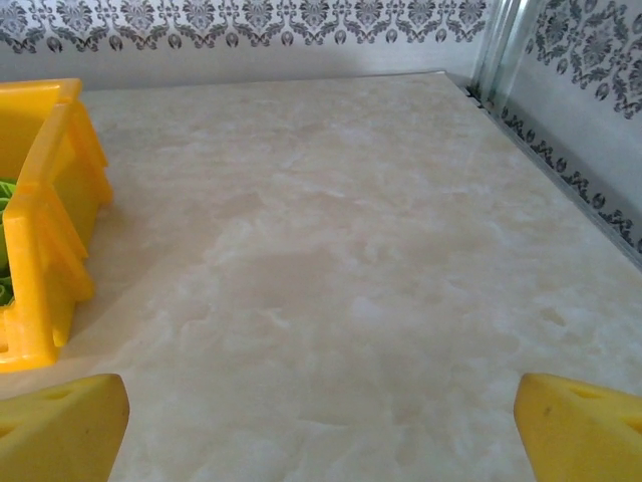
On which side, left or right, of the fingers is the yellow-orange bin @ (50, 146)? -> left
Please tell me the depth of the yellow-orange bin as seen from the camera. (Unit: millimeters) Digits only. -> 199
